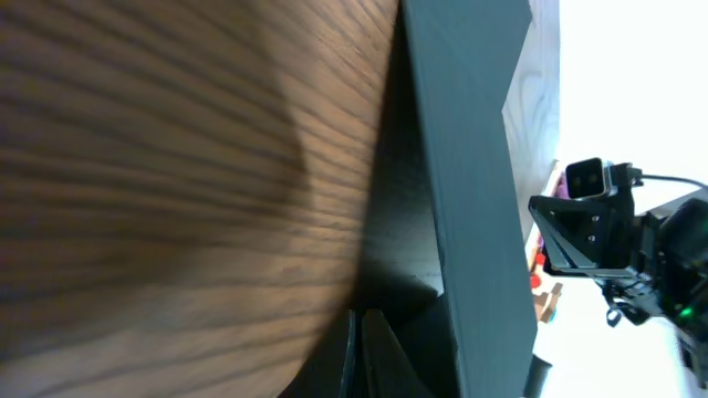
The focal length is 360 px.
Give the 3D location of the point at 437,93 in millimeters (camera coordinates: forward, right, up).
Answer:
(144, 32, 43)

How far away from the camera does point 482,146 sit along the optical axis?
199 mm

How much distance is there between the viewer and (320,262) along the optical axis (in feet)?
0.468

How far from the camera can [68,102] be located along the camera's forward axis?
6.0cm

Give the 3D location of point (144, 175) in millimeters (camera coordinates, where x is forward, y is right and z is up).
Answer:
(75, -44, 5)

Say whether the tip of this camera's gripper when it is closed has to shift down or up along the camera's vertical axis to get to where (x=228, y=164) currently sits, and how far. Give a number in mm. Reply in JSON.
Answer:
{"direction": "up", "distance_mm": 43}

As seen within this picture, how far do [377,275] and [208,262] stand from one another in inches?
4.54

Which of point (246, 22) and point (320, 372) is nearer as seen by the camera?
point (320, 372)

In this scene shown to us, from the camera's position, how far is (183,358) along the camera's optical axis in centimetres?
9.8

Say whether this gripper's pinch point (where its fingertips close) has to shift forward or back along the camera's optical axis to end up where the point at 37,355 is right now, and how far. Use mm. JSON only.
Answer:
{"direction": "back", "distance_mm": 27}

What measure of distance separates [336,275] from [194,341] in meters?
0.068

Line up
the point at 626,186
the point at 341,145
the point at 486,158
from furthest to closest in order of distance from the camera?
the point at 626,186 > the point at 486,158 > the point at 341,145

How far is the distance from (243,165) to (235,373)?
2.82 inches

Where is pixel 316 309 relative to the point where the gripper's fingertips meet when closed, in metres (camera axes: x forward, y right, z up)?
(0.057, -0.016, -0.013)

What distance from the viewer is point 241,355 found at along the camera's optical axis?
0.390ft

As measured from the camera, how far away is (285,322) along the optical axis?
0.135 m

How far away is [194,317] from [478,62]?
203 mm

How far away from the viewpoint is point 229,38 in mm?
81

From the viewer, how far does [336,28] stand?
0.109 meters

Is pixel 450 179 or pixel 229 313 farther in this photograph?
pixel 450 179

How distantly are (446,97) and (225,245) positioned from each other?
109mm

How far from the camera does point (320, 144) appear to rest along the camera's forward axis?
4.72 inches

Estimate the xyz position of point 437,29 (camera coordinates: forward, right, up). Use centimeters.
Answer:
(15.6, 3.5, 7.4)

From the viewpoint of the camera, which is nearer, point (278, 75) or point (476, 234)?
point (278, 75)

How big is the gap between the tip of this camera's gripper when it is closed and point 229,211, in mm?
45

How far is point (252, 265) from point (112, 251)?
4.3 centimetres

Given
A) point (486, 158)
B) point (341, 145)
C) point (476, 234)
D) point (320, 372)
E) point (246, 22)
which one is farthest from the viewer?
point (486, 158)
